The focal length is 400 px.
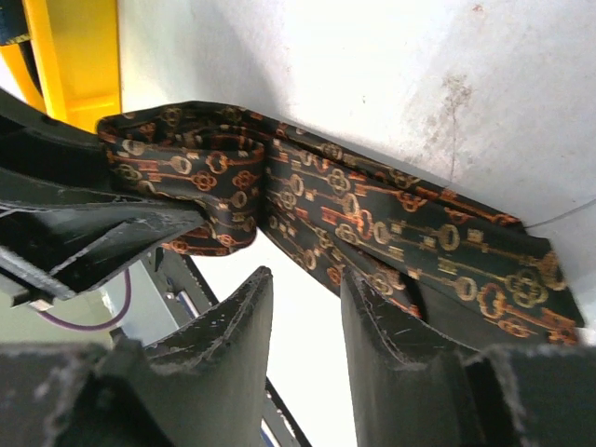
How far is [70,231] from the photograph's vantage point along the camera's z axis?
0.200 metres

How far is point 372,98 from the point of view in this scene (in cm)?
15.1

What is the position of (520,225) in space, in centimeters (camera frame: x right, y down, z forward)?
(6.8, 0.1, 12.1)

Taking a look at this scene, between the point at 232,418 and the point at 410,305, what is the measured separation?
0.351 feet

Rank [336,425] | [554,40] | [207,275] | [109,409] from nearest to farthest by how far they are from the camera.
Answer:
[109,409], [554,40], [336,425], [207,275]

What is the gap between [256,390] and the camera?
0.094m

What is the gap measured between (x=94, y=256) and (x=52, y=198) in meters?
0.045

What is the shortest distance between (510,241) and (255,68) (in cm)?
14.4

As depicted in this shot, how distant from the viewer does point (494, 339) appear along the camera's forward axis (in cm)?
13.5

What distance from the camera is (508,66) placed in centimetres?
11.1

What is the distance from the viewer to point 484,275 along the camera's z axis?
12.6 cm

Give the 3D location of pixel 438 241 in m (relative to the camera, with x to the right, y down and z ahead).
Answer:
(0.048, 0.006, 0.137)

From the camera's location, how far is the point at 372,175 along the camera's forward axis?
0.516ft

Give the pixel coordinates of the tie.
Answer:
(393, 223)

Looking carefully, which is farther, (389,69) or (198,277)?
(198,277)

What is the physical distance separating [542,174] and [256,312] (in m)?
0.089

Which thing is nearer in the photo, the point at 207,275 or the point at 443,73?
the point at 443,73

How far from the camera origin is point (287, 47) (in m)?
0.178
